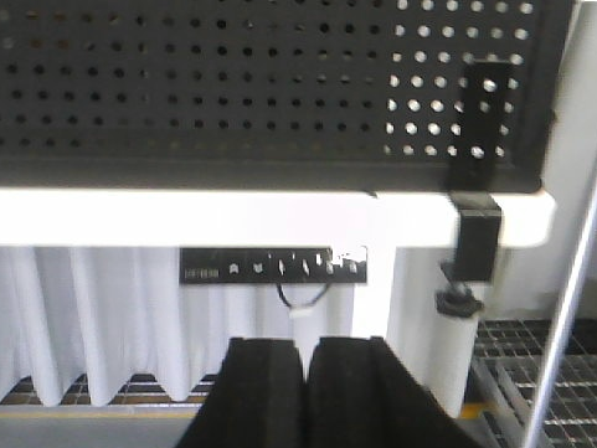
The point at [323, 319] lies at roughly 132.0 centimetres from the camera.
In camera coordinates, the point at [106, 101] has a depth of 40.9 centimetres.
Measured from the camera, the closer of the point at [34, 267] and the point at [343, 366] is the point at [343, 366].
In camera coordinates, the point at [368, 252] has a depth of 43.5 centimetres.
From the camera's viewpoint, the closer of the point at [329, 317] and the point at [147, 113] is the point at [147, 113].
